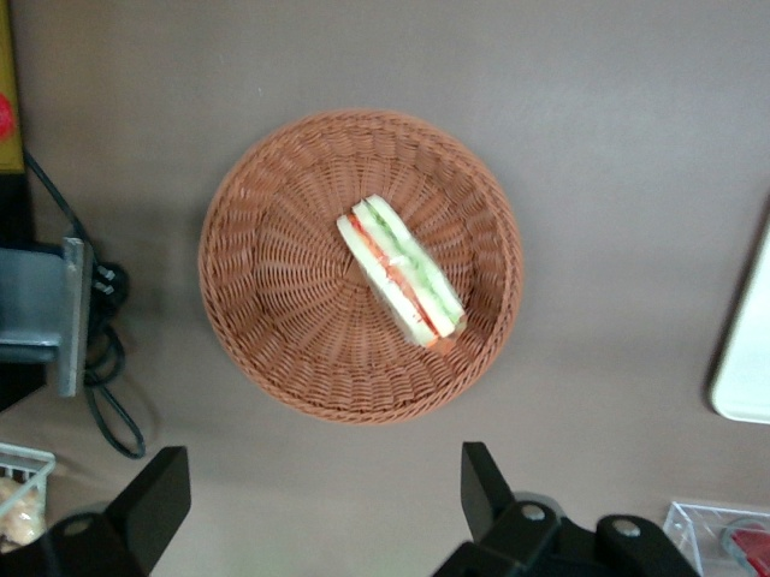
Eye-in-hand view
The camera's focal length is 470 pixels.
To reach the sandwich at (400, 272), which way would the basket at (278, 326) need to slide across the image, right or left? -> Right
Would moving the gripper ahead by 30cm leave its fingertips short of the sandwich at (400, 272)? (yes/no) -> No
